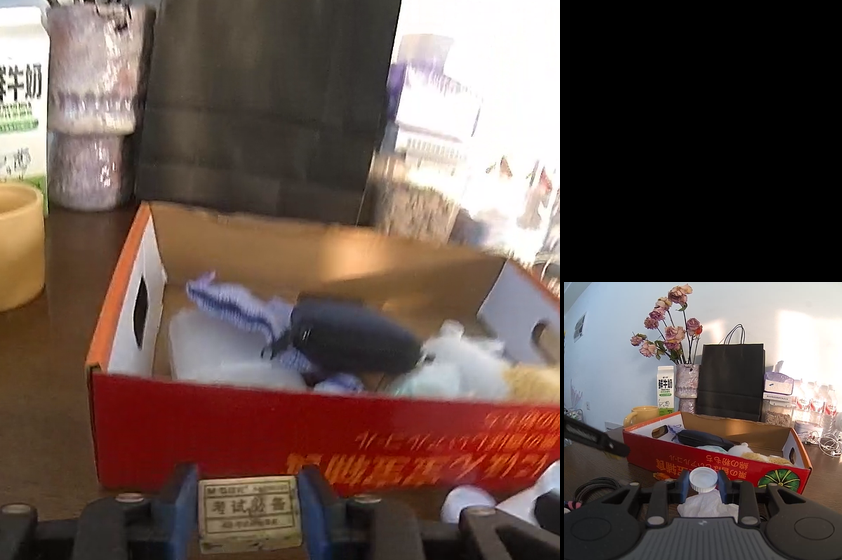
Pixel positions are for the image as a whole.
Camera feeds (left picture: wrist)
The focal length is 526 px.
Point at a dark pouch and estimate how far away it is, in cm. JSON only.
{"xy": [356, 339], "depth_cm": 27.4}
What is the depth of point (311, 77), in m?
0.505
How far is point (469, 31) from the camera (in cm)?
55.9
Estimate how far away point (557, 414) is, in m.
0.237
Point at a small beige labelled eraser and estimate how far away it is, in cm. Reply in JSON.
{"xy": [248, 510], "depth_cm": 12.8}
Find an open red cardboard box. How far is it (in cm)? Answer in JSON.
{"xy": [367, 433], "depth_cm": 23.0}
